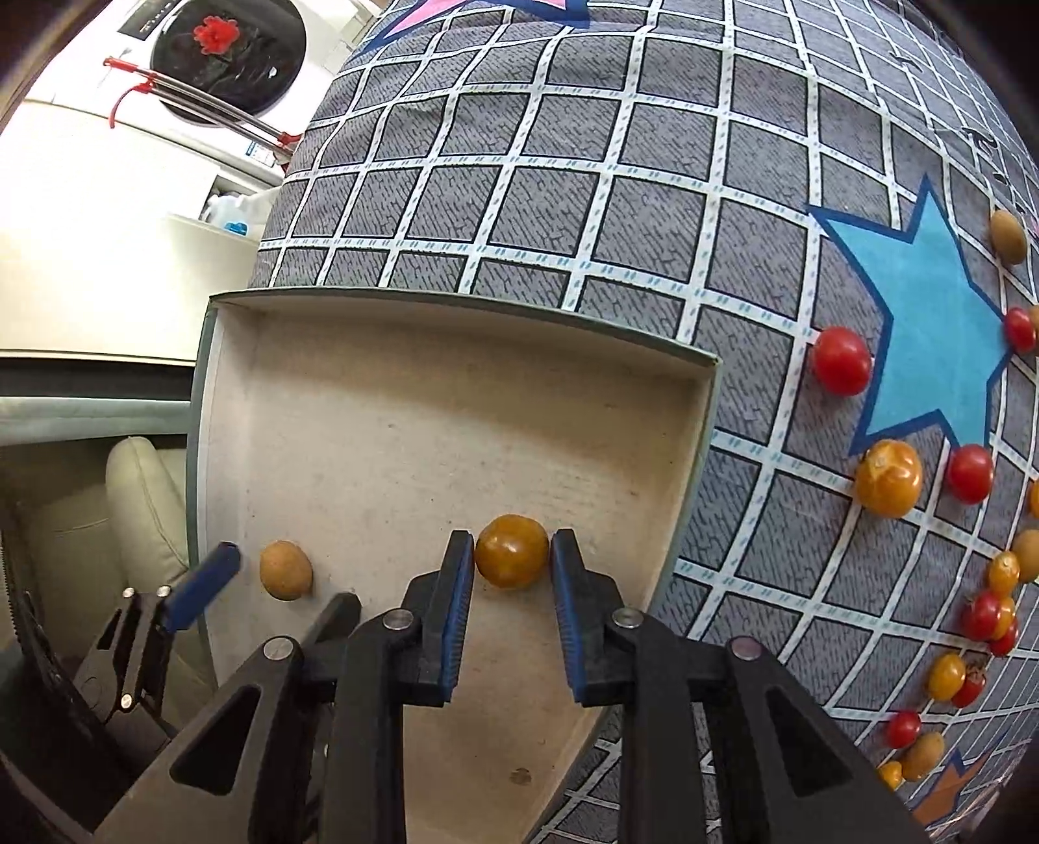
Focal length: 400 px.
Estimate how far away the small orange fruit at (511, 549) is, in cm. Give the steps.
True span ≈ 2.3 cm
Edge pixels: (511, 513), (511, 589)
Span in the image = 589 − 513 = 76 px
Depth = focal length × true span / span in the image = 400 × 2.3 / 76 = 12.1 cm
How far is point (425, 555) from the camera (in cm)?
14.5
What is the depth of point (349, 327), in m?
0.15
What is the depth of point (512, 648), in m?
0.14
